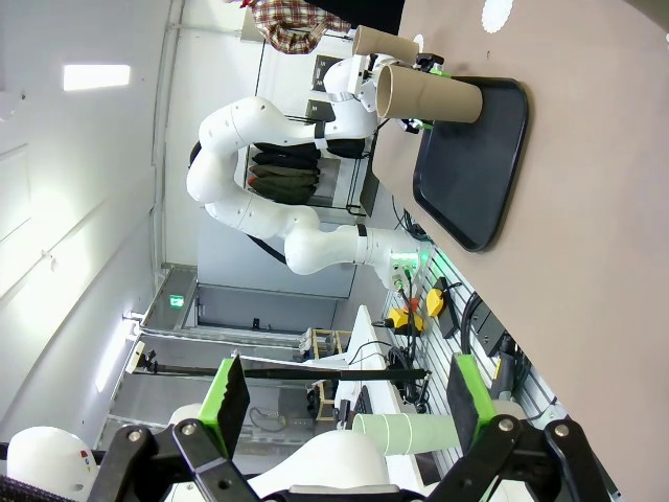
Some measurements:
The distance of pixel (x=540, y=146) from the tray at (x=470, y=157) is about 0.18m.
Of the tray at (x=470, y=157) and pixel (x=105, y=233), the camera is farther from pixel (x=105, y=233).
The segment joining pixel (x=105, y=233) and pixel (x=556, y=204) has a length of 3.20m.
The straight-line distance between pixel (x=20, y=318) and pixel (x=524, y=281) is 2.35m.
